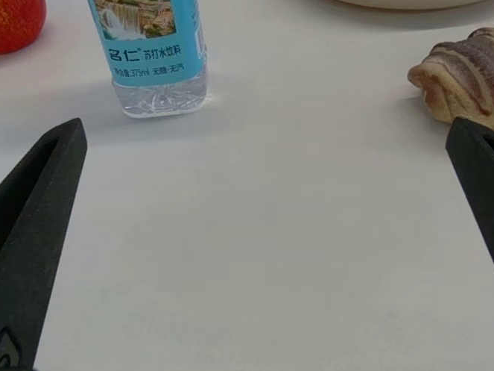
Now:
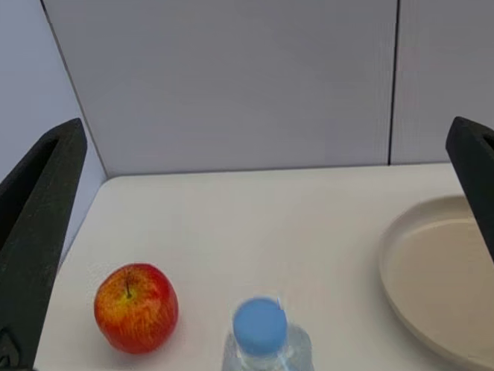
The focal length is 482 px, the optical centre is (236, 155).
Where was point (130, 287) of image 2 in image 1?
out of view
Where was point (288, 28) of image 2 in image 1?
out of view
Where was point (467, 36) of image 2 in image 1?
out of view
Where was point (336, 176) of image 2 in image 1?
out of view
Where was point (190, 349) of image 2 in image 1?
[63, 46]
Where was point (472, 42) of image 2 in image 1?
out of view
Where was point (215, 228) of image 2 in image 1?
out of view
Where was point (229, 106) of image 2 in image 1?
out of view
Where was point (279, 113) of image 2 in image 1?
out of view
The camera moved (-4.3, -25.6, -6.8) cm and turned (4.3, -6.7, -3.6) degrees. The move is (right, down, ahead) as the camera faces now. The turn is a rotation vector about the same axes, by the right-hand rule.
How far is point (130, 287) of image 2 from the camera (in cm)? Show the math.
Same point in image 1: out of view, so can't triangulate
Depth ≈ 45.5 cm
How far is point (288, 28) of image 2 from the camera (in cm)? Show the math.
Same point in image 1: out of view, so can't triangulate
Depth ≈ 56.3 cm
